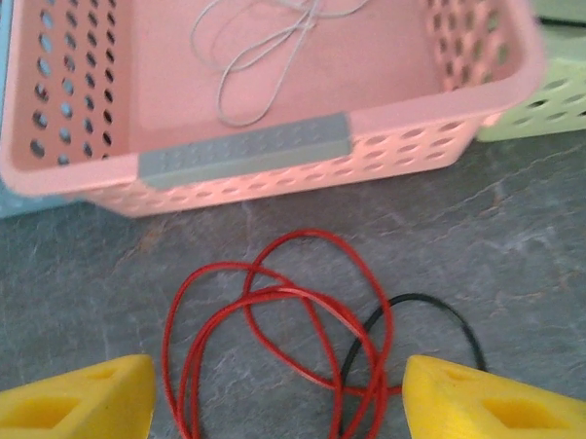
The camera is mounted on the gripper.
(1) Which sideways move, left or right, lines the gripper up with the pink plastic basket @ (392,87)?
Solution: right
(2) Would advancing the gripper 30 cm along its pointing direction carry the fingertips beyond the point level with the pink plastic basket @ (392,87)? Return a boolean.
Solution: true
